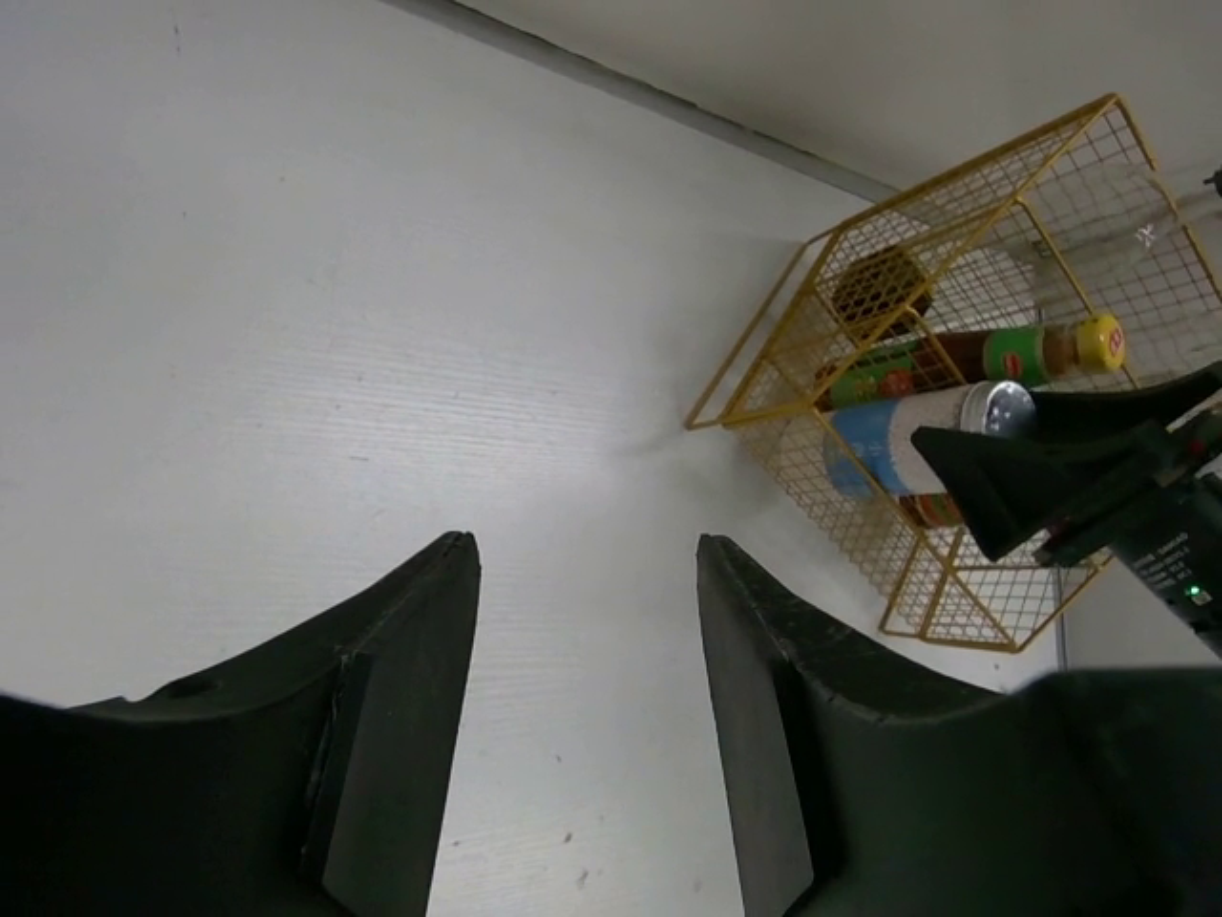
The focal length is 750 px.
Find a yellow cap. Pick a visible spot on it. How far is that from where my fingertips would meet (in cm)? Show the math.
Where the fingertips would meet: pixel (586, 550), depth: about 14.9 cm
Yellow cap: pixel (1100, 335), depth: about 39.6 cm
Forward = object depth - fingertip depth = 39.6 - 14.9 = 24.7 cm
Right of the fingertips: about 26.5 cm
Down from the fingertips: about -8.8 cm
Distance = sqrt(forward^2 + right^2 + down^2) = sqrt(24.7^2 + 26.5^2 + (-8.8)^2) = 37.3 cm
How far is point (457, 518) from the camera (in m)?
0.42
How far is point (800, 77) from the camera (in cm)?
54.4
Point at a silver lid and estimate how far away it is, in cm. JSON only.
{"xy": [999, 409], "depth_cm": 39.7}
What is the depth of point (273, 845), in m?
0.06
